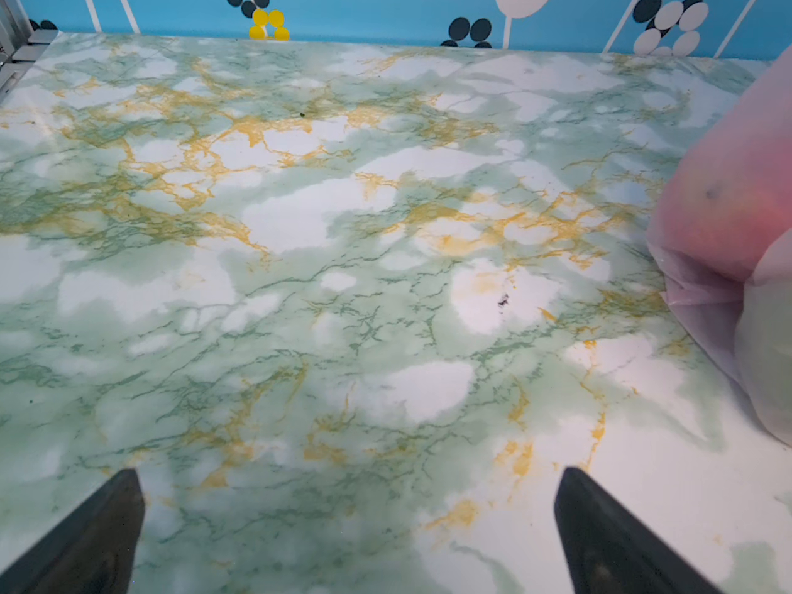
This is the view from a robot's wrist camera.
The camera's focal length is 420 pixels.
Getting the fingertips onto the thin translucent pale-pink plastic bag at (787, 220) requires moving 0.181 metres right, 0.020 metres up and 0.094 metres forward.
